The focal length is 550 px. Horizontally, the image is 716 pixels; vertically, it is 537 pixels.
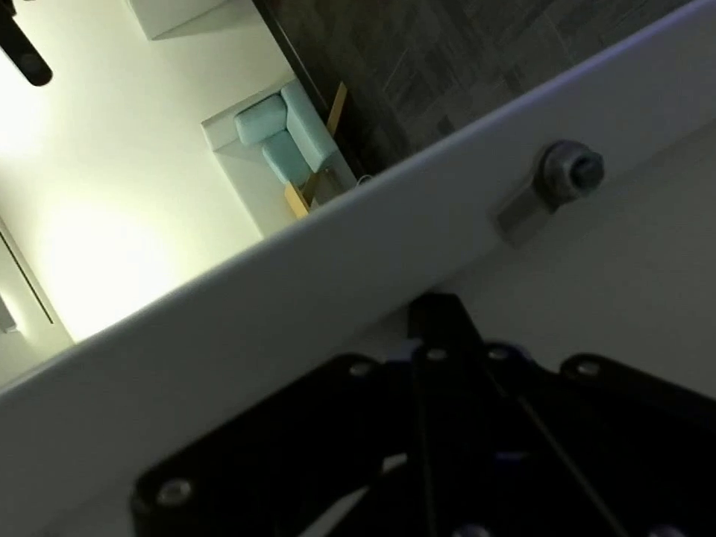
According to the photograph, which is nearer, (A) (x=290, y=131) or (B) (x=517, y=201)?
(B) (x=517, y=201)

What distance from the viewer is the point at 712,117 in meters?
0.17

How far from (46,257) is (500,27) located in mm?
3056

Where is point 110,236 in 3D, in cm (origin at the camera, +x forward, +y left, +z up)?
(352.2, 162.3, 20.8)

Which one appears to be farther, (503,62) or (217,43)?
(217,43)

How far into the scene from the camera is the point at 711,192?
7.05 inches

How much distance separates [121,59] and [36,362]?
2012mm

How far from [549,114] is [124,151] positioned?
12.481 feet

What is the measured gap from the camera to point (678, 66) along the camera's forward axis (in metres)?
0.16

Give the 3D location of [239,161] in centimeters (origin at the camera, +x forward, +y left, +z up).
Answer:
(350.3, 76.6, 69.1)

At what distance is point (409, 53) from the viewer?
255.8cm

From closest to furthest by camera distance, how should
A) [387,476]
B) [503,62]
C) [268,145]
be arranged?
[387,476] → [503,62] → [268,145]

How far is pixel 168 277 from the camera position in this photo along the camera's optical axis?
3562mm

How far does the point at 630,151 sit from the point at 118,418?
0.17 metres

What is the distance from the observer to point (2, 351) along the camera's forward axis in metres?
2.82

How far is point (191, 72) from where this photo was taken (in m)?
3.61

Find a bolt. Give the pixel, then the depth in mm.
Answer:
(577, 174), 150 mm

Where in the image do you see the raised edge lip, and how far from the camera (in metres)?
(271,299), 0.153 metres

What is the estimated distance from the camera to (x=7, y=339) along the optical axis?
2.91 m
